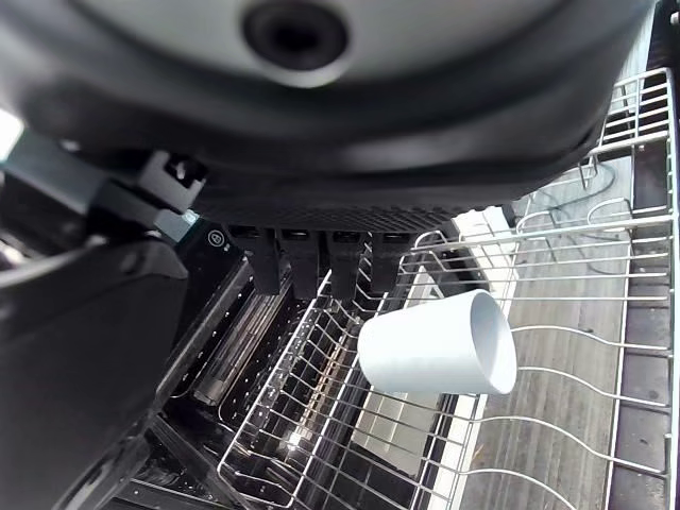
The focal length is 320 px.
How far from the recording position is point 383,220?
0.286 ft

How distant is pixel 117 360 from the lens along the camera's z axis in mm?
71

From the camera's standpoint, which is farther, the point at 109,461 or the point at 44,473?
the point at 109,461

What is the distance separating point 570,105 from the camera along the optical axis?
53 millimetres

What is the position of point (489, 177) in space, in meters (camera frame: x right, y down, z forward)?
(0.030, -0.017, 0.063)

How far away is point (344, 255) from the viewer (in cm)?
13.2

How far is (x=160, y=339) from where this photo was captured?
82mm

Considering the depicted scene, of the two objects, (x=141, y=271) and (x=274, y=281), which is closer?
(x=141, y=271)

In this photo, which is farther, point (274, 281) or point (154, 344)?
point (274, 281)

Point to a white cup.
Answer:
[438,344]

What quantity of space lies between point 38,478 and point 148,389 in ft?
0.079

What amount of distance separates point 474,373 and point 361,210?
0.204 meters

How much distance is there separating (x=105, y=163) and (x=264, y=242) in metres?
0.068

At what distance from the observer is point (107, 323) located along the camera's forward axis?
0.067 meters

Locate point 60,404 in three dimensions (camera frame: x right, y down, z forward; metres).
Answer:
(-0.055, 0.027, 0.063)

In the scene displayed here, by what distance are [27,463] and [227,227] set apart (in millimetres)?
77

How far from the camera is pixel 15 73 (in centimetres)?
4.5

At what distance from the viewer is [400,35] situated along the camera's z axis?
0.043m
